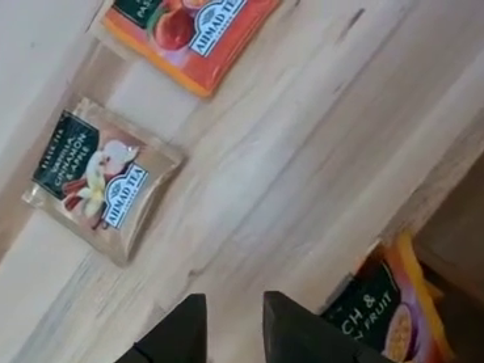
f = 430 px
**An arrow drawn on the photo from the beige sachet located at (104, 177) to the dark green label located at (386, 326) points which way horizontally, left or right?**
right

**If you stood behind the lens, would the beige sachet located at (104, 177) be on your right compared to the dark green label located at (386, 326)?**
no

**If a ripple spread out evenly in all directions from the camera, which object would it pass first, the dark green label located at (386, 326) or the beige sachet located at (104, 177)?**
the dark green label

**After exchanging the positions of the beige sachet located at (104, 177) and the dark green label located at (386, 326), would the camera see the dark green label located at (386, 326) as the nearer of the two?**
no

